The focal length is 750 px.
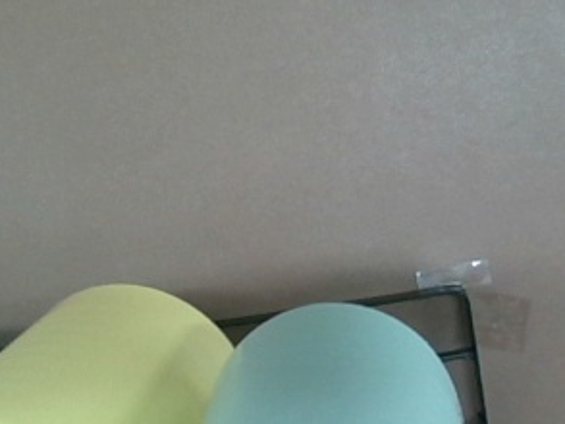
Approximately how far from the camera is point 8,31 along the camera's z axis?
0.33 m

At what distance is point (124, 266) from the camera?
12.80 inches

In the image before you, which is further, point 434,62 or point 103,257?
point 103,257

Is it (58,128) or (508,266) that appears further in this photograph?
(58,128)

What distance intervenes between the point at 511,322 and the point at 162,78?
0.18 m

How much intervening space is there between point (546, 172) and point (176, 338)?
170 mm

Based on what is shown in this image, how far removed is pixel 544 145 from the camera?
0.30m

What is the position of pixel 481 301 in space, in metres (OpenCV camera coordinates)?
(0.083, 0.038, 0.305)

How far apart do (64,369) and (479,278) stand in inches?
7.12

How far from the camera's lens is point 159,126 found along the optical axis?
320 millimetres

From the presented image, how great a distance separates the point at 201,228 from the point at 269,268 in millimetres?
33

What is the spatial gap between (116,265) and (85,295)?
107 mm

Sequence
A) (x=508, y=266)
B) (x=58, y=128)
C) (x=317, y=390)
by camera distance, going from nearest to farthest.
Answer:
(x=317, y=390)
(x=508, y=266)
(x=58, y=128)

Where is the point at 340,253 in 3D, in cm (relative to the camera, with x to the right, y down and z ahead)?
(2.4, 1.8, 31.2)

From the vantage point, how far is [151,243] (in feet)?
1.06

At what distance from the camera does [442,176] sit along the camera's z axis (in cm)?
30.5

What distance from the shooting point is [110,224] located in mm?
325

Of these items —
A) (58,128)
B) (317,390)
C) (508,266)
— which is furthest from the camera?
(58,128)

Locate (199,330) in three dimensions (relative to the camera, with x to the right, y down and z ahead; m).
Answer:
(-0.024, 0.035, 0.220)

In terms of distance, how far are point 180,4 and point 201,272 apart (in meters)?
0.11

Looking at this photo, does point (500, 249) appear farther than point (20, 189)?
No

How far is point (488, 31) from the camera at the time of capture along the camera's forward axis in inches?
11.79

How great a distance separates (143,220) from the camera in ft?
1.06
